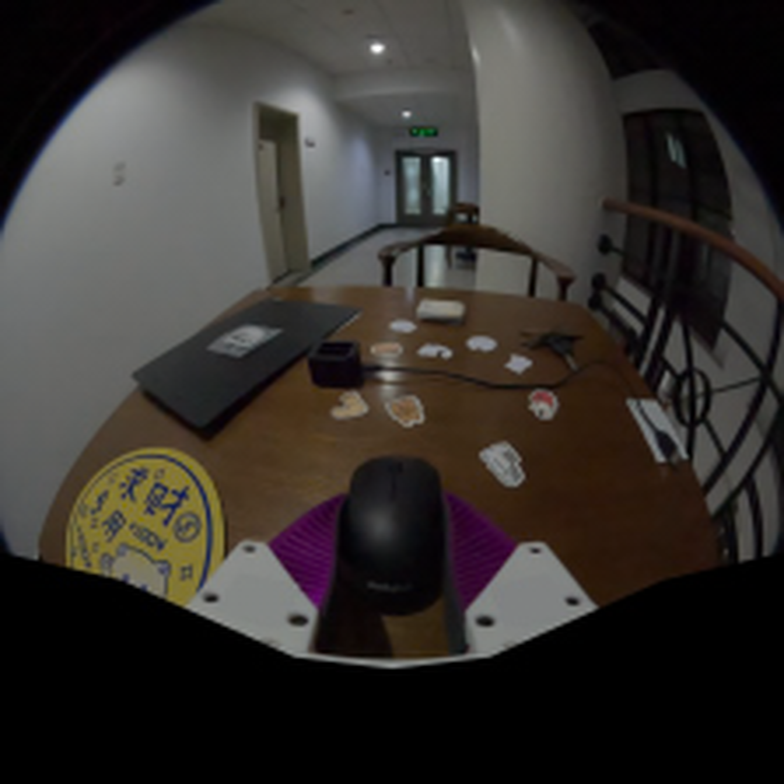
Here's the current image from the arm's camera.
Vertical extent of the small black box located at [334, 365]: 0.034 m.
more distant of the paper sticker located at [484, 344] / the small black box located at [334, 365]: The paper sticker.
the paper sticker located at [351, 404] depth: 0.293 m.
